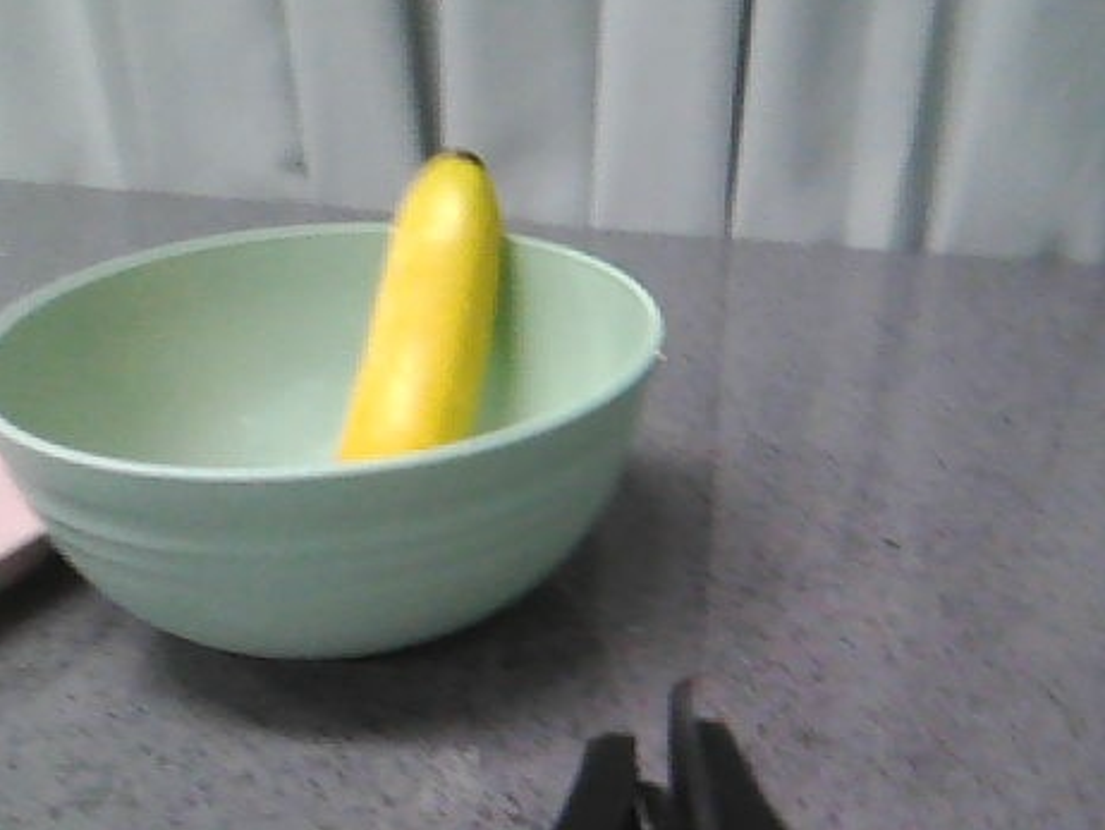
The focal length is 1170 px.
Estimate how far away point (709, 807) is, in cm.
9.5
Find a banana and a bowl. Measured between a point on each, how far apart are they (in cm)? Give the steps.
Banana: at (417, 388), depth ≈ 38.5 cm
Bowl: at (161, 393), depth ≈ 41.2 cm
Difference across the image ≈ 9.4 cm
Depth difference = 41.2 - 38.5 = 2.7 cm
Straight-line distance = sqrt(difference across the image^2 + depth difference^2) = sqrt(9.4^2 + 2.7^2) = 9.8 cm
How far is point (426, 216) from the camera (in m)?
0.405
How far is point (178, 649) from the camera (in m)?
0.371
